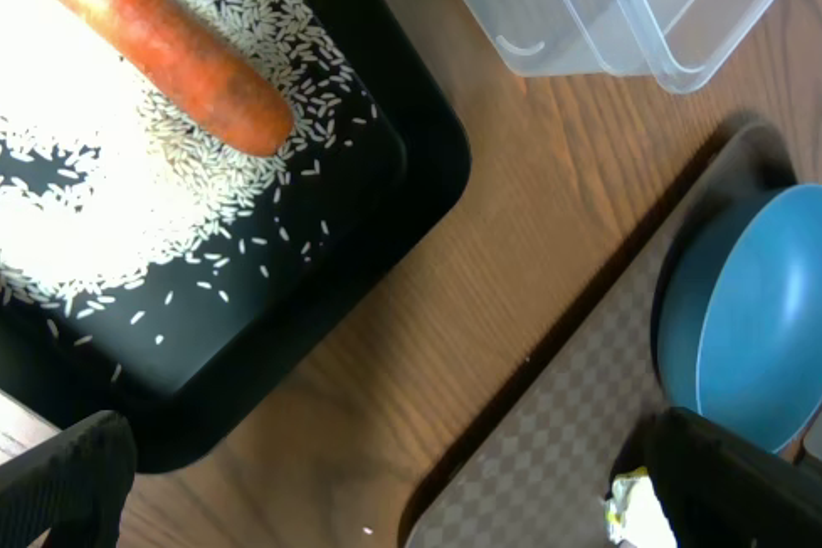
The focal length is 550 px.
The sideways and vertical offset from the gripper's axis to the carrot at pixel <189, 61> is 3 inches left and 2 inches up.
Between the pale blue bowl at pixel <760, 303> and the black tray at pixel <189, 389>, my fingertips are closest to the black tray.
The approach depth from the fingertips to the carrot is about 5 inches.
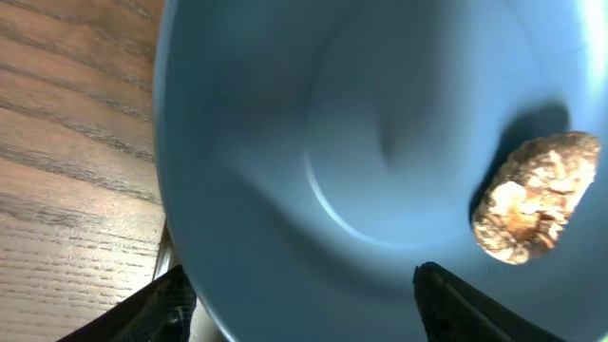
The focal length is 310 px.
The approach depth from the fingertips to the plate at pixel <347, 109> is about 2 inches.
